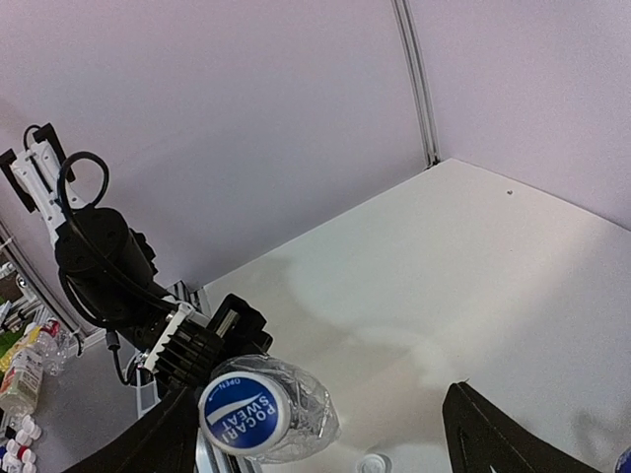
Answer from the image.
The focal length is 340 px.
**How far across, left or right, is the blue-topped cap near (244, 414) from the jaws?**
left 0.025 meters

